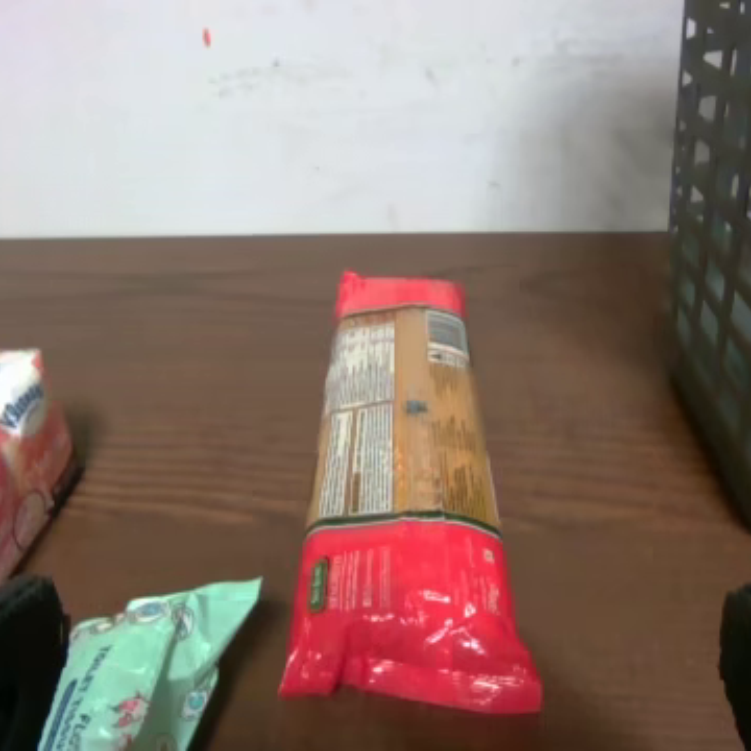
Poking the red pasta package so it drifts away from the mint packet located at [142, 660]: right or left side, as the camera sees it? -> left
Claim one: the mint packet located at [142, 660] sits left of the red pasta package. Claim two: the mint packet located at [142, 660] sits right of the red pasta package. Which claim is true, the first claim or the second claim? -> the first claim
